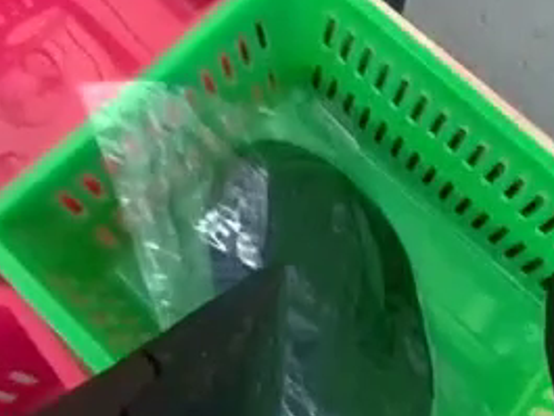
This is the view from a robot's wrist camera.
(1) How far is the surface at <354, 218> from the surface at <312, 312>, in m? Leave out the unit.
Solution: 0.030
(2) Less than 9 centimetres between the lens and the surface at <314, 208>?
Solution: no
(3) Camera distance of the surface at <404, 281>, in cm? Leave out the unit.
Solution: 20.5
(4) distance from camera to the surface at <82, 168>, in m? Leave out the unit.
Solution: 0.178
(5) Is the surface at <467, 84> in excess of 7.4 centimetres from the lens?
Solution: yes
